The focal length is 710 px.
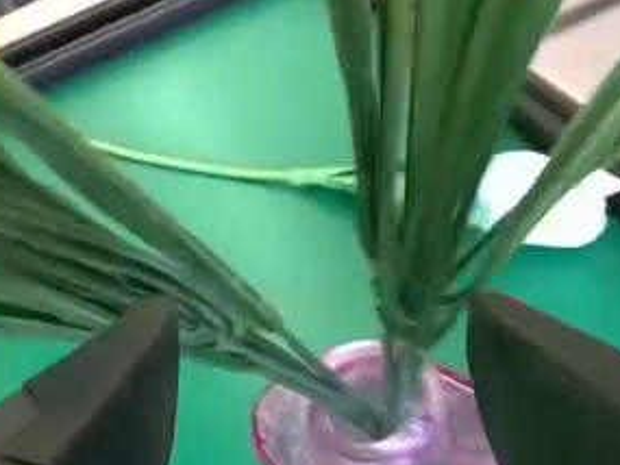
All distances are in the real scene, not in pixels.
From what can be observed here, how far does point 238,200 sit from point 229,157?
1.47 inches

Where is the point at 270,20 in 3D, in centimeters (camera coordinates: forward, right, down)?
(48.8, -2.9, -15.0)

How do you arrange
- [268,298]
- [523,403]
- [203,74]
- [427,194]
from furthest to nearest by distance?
[203,74], [268,298], [427,194], [523,403]

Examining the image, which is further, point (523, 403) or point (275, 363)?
point (275, 363)

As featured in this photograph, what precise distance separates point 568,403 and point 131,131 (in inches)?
15.63

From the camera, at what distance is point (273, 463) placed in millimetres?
175

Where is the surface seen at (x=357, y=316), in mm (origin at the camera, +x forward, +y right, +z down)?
(289, 18, 34)

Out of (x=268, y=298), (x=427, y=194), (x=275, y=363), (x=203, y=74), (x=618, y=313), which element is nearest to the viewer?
(x=427, y=194)

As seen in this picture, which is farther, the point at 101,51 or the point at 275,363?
the point at 101,51

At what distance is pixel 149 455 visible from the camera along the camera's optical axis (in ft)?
0.28

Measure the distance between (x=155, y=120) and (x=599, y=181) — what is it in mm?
273

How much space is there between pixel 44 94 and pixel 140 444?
1.591ft

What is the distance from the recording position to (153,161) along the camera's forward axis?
40.6 cm

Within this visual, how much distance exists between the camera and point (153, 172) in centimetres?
40.2

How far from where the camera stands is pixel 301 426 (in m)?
0.18

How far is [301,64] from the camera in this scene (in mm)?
435

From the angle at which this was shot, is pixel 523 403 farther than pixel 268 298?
No

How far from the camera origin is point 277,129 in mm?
395

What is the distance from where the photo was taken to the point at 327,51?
43.6 cm

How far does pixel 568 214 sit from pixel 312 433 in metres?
0.15

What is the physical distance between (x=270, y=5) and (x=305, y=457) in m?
0.40

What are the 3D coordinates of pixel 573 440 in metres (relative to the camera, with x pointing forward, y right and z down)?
(0.078, 0.028, 0.022)

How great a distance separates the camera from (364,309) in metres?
0.29
